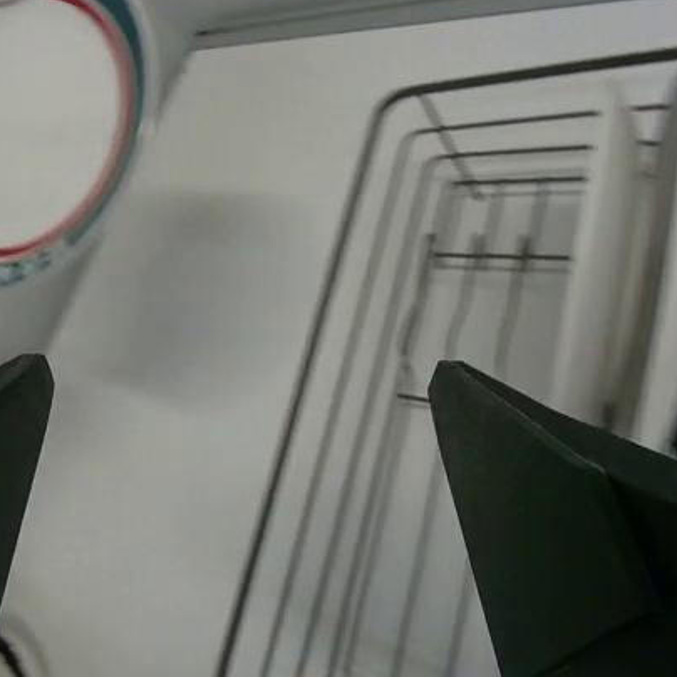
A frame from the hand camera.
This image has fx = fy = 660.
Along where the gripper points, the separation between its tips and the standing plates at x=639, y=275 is 10.4 centimeters.
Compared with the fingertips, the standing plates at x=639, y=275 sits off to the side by 17.2 centimeters to the right.
